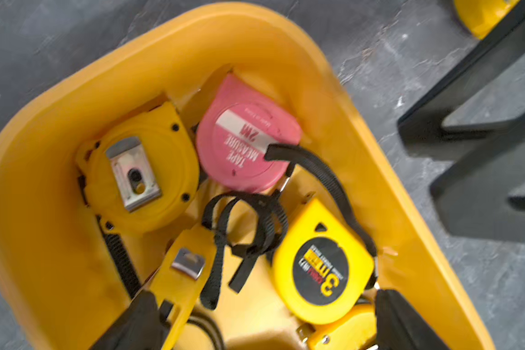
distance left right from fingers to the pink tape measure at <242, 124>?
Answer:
1.2 centimeters to the left, approximately.
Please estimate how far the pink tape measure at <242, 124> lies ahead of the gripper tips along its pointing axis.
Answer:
Around 10.3 centimeters to go.
